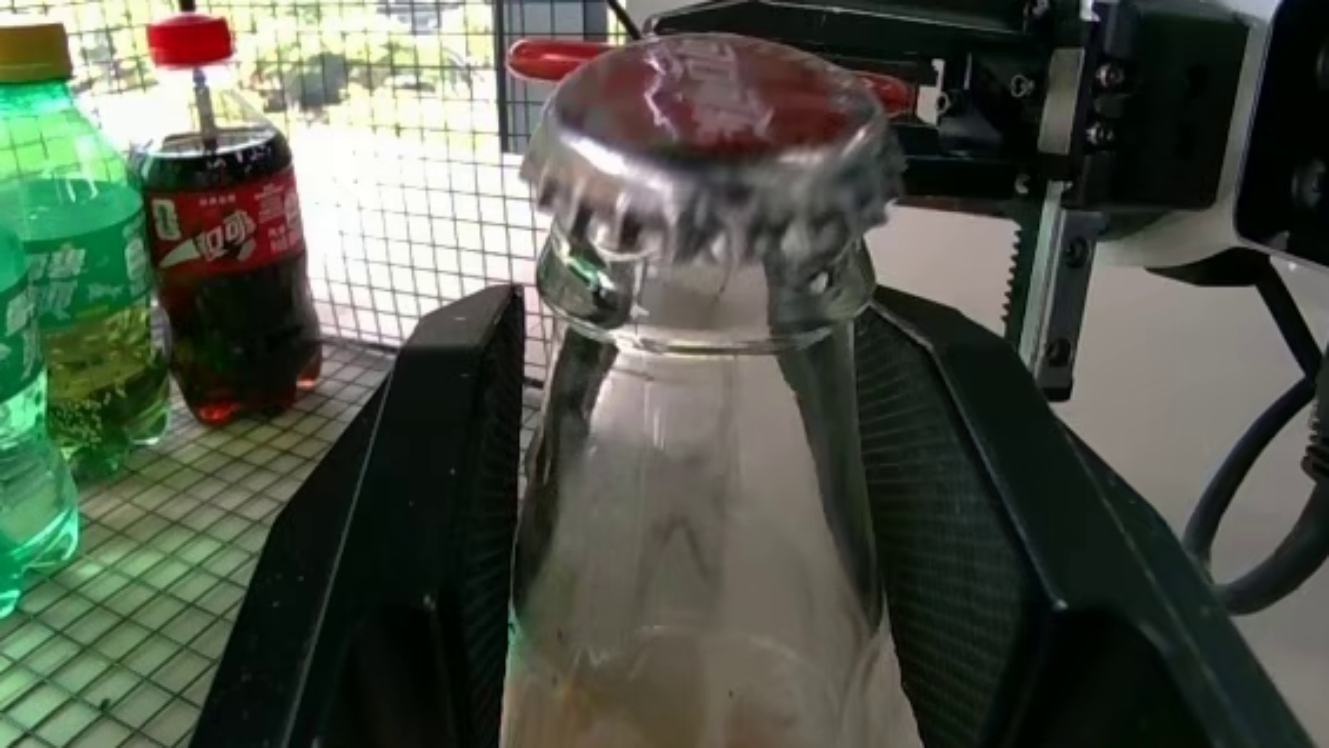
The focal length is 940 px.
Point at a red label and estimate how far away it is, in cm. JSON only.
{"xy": [245, 226], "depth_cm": 33.8}
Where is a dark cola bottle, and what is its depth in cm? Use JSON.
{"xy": [212, 168], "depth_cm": 33.0}
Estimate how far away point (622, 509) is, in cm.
8.4
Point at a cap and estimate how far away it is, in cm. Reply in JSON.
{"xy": [688, 144], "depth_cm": 7.3}
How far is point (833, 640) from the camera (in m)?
0.085
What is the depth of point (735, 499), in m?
0.082
